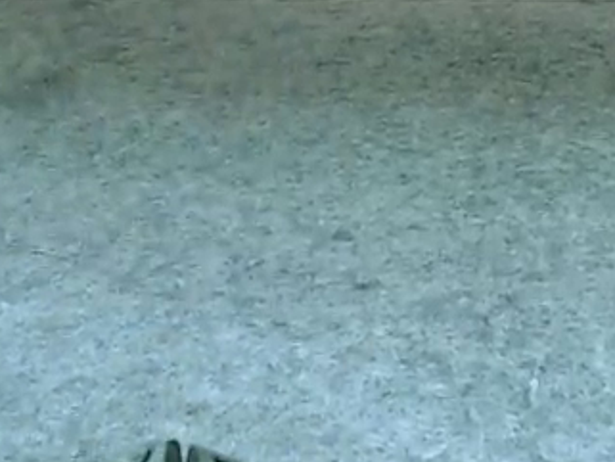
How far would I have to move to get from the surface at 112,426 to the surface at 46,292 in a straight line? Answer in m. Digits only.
0.068
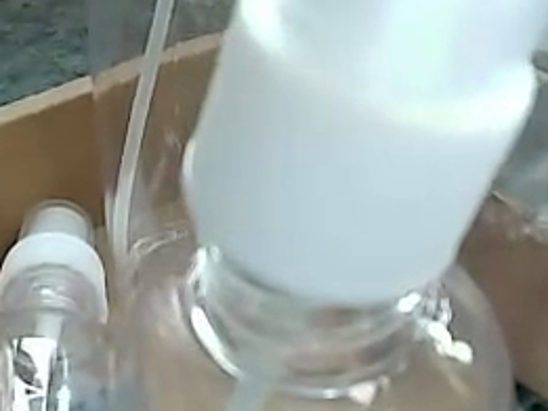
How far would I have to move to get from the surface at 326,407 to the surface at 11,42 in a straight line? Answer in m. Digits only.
0.224
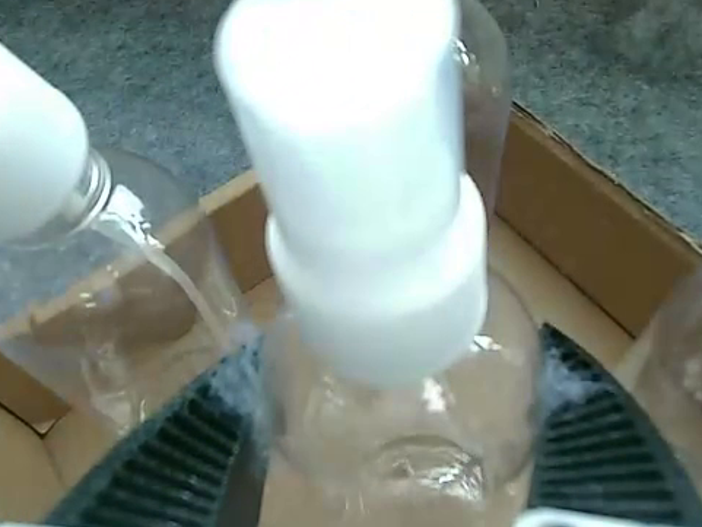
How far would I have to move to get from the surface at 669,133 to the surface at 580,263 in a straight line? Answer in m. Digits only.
0.070
